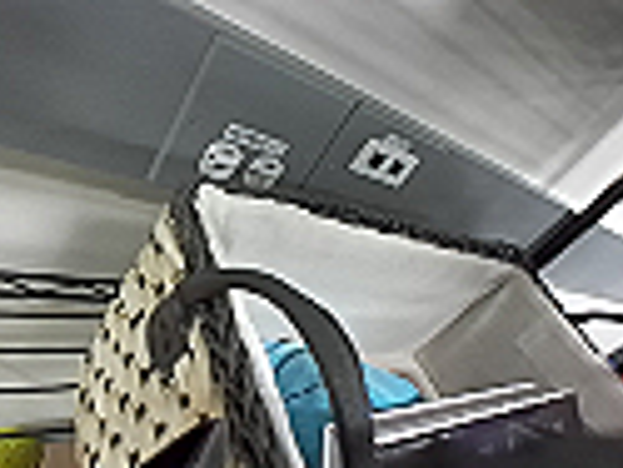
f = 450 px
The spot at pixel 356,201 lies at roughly 44 centimetres from the camera.
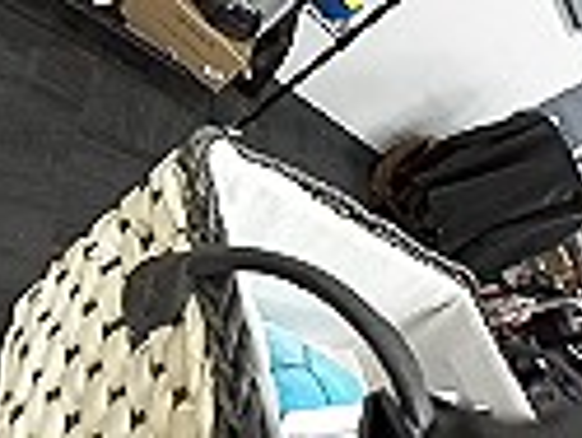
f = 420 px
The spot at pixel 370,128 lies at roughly 209 centimetres from the camera.
